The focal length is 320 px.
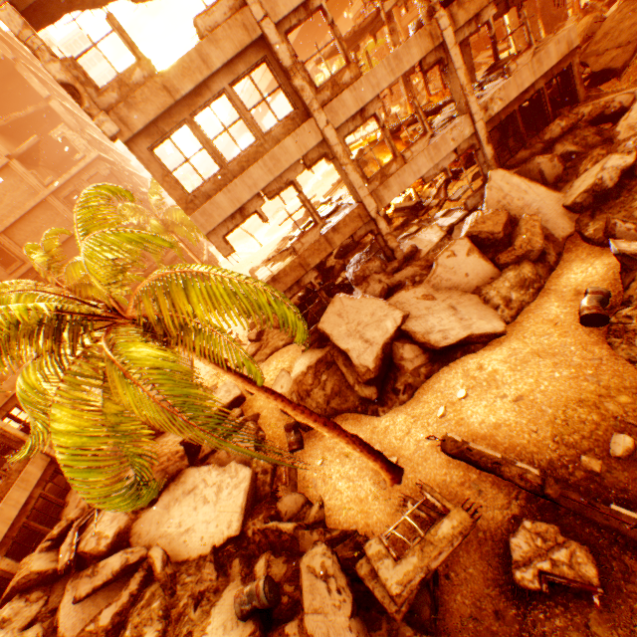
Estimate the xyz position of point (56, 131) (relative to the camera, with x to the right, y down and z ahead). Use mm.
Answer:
(-20676, -14713, 25109)

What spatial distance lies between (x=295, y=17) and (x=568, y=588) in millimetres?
13967

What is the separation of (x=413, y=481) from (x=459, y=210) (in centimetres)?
1048

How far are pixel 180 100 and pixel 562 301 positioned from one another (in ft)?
37.9

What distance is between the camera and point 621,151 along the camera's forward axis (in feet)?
31.3

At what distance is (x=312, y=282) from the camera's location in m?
11.5

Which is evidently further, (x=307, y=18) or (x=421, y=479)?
(x=307, y=18)

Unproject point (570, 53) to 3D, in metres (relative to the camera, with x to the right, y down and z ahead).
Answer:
(9.46, -9.95, 11.95)

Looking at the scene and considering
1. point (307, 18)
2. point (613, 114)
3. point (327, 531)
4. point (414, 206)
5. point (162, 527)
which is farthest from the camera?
point (414, 206)

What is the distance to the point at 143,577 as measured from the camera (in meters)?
8.52

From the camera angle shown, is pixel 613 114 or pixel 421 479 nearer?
pixel 421 479

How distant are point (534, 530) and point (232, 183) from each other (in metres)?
10.7

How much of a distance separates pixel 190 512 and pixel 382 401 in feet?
22.5

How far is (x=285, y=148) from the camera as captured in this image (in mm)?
9727

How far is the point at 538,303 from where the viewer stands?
29.1 feet

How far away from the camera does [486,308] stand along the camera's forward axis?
9359 millimetres

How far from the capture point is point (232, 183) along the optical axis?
9555 mm

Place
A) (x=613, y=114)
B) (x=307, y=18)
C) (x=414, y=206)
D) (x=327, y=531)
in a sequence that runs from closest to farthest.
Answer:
(x=327, y=531)
(x=307, y=18)
(x=613, y=114)
(x=414, y=206)

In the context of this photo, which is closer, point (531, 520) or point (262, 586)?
point (531, 520)

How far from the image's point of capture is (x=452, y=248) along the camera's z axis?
420 inches

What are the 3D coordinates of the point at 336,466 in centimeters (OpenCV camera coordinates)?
(54, 431, 929)

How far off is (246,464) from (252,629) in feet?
16.1

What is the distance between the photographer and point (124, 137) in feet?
27.6
